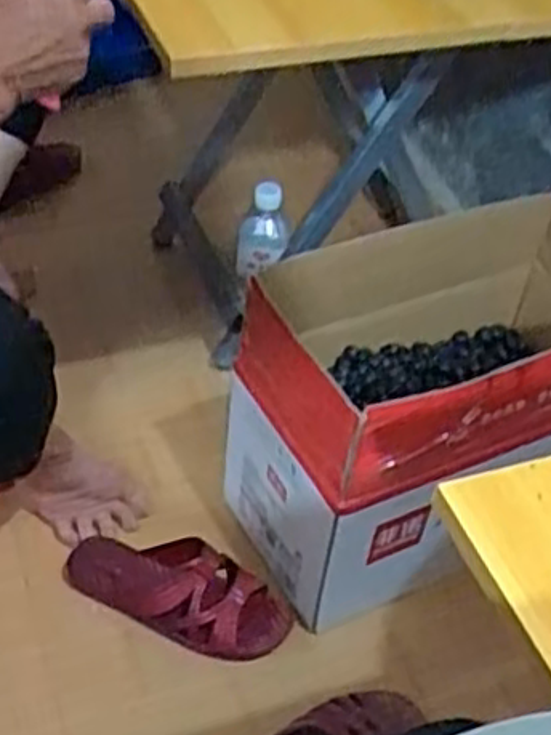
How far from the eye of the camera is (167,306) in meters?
1.37

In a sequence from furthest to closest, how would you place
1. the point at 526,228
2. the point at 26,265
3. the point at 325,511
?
the point at 26,265, the point at 526,228, the point at 325,511

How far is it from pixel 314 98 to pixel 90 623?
77.0cm

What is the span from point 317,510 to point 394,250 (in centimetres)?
27.2

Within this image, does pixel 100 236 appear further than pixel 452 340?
Yes

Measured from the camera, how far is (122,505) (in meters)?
1.08

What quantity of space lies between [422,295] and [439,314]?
0.145 feet

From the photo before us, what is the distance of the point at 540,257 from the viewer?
1.09 metres

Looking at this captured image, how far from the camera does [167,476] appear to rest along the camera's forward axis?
3.840 ft

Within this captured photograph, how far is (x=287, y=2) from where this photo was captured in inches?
38.53

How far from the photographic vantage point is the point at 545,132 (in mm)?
1372

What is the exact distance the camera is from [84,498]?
1.05 metres

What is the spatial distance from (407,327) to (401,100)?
0.24 meters

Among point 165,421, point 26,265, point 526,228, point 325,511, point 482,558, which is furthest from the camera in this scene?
point 26,265

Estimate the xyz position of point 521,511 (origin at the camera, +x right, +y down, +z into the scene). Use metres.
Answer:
(0.119, 0.070, 0.482)

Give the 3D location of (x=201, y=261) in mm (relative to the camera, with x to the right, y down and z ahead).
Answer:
(-103, -144, 1411)

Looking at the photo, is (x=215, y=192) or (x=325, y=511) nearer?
(x=325, y=511)

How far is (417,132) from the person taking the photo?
1.62 metres

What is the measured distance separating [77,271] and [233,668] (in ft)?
2.17

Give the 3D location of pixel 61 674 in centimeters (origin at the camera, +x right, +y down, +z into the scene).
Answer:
(-20.9, 29.9, 95.2)

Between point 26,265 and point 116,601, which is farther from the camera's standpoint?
point 26,265

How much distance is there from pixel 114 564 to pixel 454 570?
13.79 inches

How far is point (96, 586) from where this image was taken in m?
1.01
